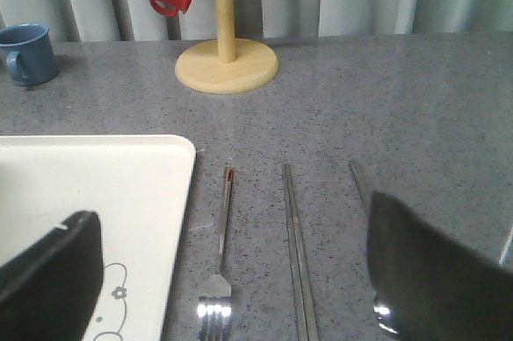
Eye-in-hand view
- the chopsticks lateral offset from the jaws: Right 5 cm
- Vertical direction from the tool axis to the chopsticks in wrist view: Down
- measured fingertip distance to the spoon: 33 cm
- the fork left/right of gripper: Left
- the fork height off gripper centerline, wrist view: Down 17 cm
